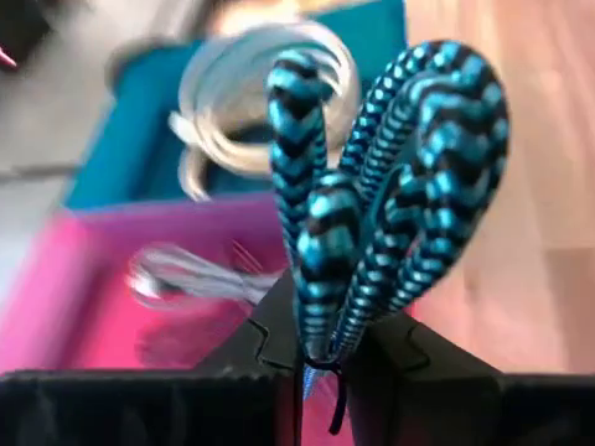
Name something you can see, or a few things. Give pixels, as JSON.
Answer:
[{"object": "bundled blue-and-black braided USB cable", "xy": [383, 186]}, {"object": "looped bends", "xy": [430, 136]}]

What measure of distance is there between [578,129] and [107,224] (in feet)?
1.08

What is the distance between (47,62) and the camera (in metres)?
2.77

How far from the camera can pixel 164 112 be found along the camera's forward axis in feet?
1.35

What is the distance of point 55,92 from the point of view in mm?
2487

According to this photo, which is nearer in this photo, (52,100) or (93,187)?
(93,187)

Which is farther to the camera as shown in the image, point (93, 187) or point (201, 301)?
point (93, 187)

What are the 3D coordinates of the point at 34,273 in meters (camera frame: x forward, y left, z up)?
(0.273, 0.184, -0.035)

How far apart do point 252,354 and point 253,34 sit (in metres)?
0.34

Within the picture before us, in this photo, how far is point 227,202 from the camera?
24.0 cm

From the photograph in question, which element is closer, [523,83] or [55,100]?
[523,83]

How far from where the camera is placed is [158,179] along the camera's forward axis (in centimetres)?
37.3

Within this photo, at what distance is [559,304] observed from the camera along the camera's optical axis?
0.725 feet

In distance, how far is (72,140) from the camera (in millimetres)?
2111

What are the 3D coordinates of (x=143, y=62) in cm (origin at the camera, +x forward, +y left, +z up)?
(38.1, 14.8, 15.4)

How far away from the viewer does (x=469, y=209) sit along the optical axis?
4.9 centimetres

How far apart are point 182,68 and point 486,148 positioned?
0.39 m

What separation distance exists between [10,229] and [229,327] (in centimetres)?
205.2
